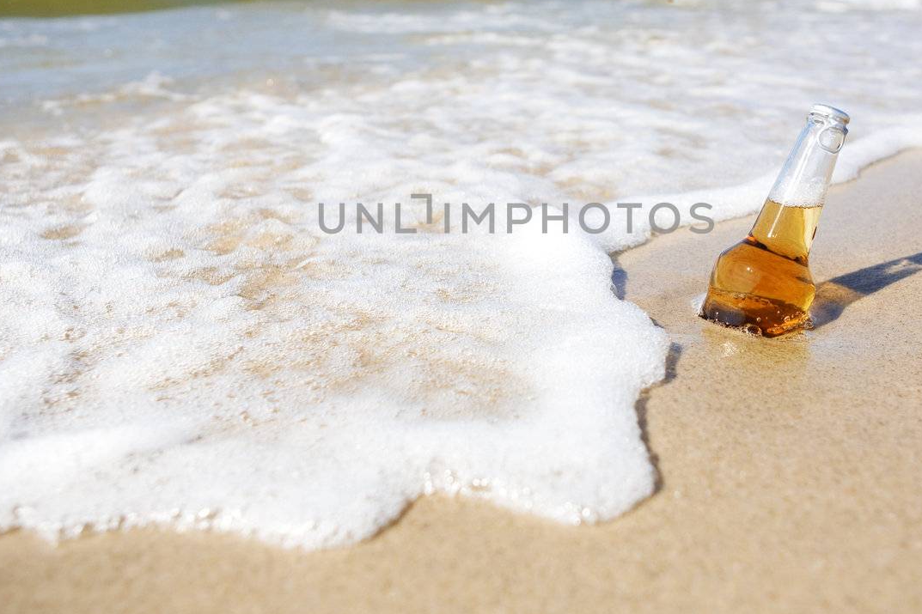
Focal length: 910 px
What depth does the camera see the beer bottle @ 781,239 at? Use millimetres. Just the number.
530
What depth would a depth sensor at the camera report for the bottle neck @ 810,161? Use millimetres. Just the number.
508
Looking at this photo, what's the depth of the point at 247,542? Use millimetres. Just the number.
393
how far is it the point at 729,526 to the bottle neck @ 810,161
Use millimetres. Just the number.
211
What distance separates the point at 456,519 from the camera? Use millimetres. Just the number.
407
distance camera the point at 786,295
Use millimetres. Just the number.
549
